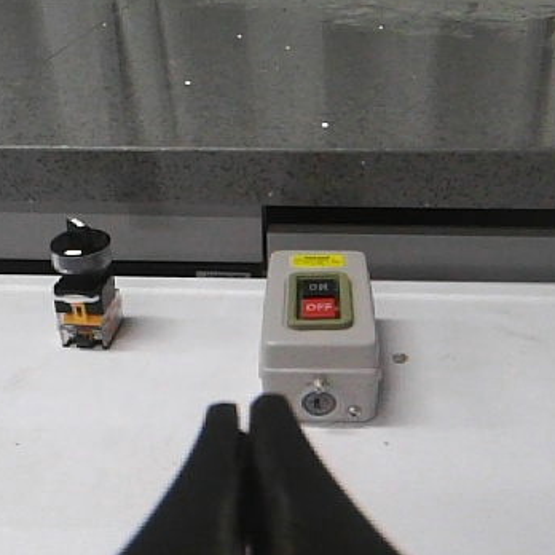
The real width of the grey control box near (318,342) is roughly 0.055 m.
